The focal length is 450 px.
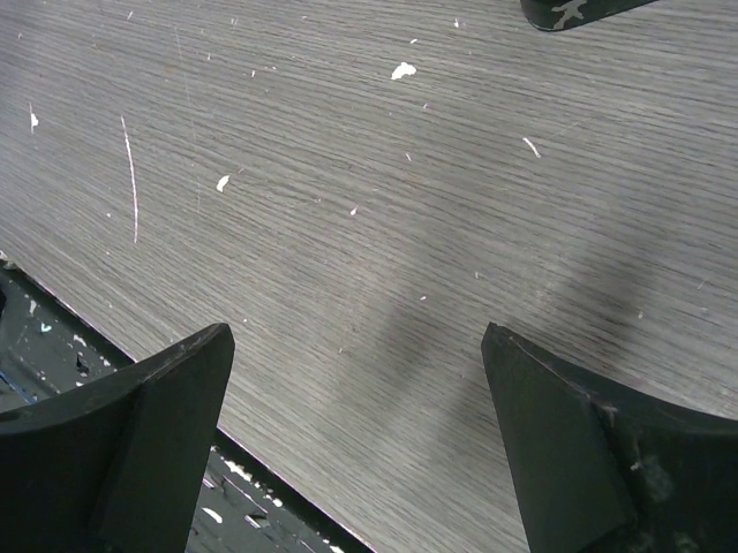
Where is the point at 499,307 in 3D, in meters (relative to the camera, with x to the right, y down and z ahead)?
(0.052, 0.010, 0.170)

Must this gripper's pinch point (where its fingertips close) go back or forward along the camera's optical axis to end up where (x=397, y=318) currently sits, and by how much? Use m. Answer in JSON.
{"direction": "forward", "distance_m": 0.039}

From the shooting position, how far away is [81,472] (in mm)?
71

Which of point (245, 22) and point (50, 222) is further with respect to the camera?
point (50, 222)

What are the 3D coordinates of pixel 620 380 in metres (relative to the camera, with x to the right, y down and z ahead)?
(0.087, 0.033, 0.152)

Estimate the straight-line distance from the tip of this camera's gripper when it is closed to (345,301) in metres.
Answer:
0.052

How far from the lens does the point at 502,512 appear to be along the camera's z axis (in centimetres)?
16.7

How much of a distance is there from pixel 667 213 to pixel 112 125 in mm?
295

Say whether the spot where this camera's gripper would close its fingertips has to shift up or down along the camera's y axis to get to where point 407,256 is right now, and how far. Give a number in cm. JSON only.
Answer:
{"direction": "up", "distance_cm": 2.8}

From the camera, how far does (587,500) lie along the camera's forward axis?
82mm

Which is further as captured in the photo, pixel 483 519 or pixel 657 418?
pixel 483 519

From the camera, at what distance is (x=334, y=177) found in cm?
20.4

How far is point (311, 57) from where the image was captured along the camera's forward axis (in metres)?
0.212

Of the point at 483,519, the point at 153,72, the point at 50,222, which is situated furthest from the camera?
the point at 50,222

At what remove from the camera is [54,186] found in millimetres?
303

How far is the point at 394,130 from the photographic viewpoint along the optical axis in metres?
0.192

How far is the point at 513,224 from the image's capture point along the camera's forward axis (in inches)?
6.66

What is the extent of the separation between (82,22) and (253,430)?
0.286 metres

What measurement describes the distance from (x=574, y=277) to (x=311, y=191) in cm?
11.8

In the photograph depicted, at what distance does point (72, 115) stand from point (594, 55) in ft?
1.013

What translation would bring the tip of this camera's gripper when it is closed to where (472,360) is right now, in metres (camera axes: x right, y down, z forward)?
(0.044, 0.012, 0.025)

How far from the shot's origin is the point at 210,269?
0.236 metres

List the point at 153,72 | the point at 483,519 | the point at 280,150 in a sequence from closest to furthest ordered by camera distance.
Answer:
the point at 483,519 → the point at 280,150 → the point at 153,72

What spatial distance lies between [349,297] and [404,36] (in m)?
0.114

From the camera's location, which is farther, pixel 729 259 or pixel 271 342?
pixel 271 342

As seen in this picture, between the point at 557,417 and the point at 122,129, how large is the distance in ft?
0.933

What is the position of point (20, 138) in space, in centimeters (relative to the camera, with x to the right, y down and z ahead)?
(-24.7, -10.3, 32.3)
